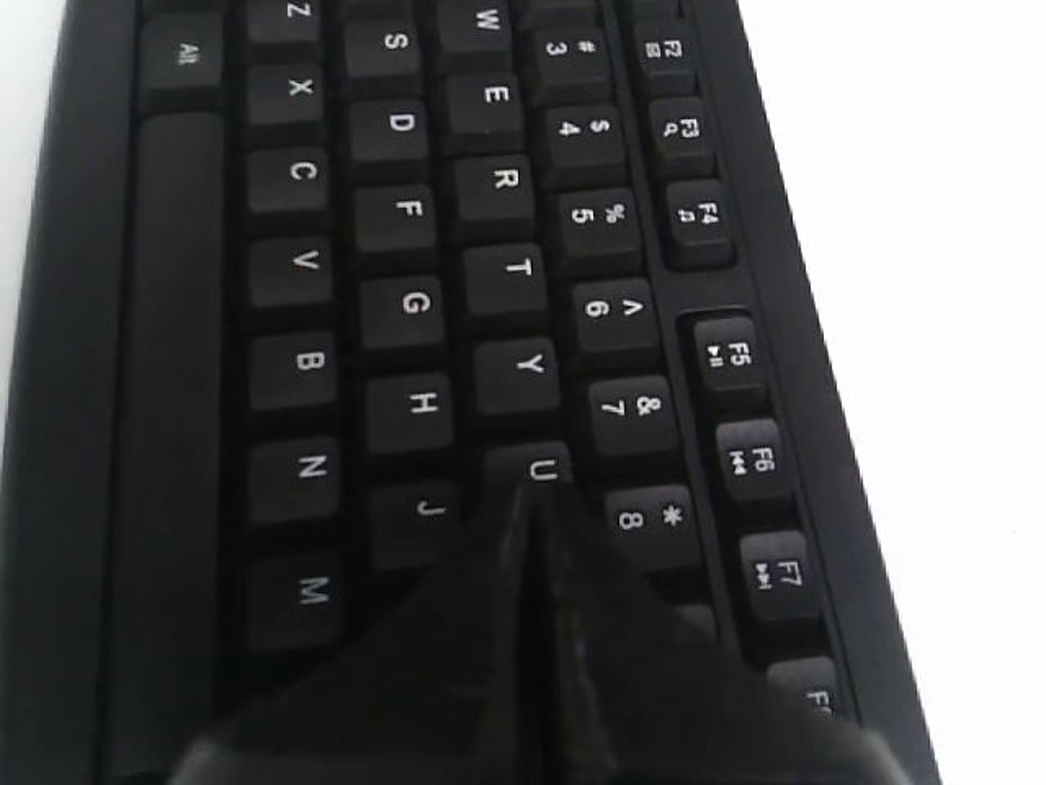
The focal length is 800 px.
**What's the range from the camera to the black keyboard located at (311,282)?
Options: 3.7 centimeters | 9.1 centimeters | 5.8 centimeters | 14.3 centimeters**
14.3 centimeters

